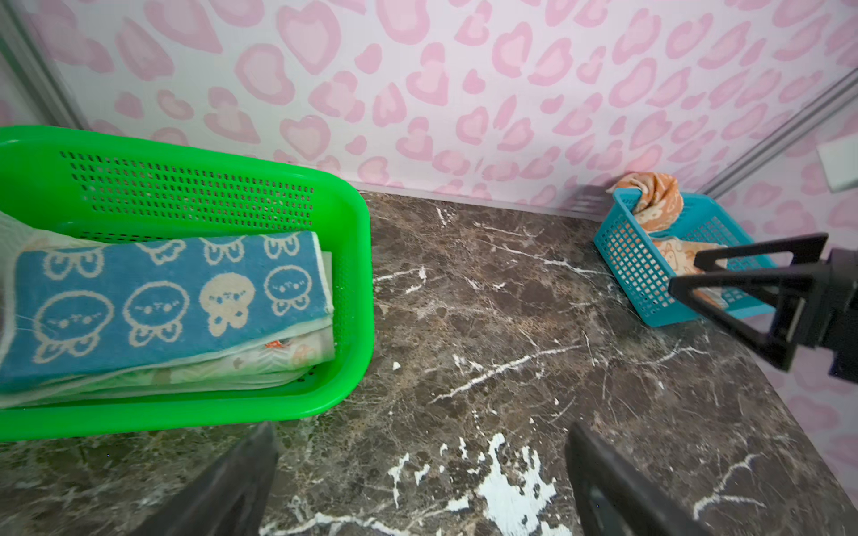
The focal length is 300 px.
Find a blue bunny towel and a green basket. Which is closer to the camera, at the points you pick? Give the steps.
Blue bunny towel: pixel (111, 307), depth ≈ 28.1 cm
Green basket: pixel (87, 185), depth ≈ 32.6 cm
Comparison: 28.1 < 32.6
Closer: blue bunny towel
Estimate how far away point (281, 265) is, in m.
0.354
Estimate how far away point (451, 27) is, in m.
0.386
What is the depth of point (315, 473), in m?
0.296
